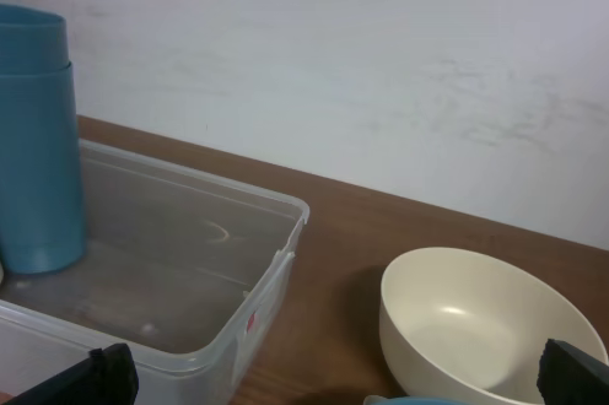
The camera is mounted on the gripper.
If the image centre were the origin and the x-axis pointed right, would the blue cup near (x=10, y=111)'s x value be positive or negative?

Negative

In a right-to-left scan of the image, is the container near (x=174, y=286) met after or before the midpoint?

After

